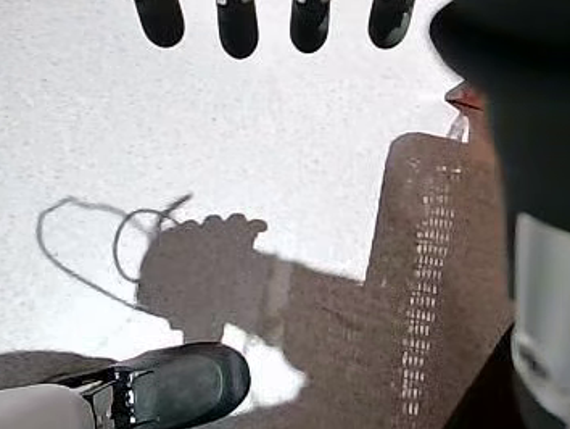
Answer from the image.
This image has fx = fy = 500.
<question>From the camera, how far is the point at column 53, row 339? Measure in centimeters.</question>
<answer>47.0</answer>
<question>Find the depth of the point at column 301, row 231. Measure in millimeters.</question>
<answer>530</answer>
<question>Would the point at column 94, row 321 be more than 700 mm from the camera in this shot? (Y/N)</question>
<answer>N</answer>
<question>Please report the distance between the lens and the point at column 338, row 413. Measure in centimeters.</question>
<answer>50.4</answer>
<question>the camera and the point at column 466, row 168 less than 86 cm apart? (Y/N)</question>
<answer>Y</answer>
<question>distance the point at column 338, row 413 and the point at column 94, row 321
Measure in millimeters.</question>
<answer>251</answer>
